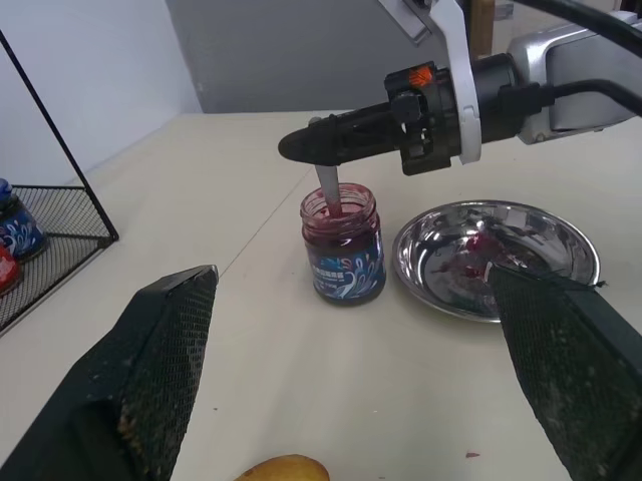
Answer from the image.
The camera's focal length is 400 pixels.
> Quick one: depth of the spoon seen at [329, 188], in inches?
10.4
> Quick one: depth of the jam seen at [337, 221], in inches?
10.3
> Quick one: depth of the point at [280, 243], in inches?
15.0
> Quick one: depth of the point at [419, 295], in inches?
10.8
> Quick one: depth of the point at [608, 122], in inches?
7.8
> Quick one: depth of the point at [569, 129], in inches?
8.1
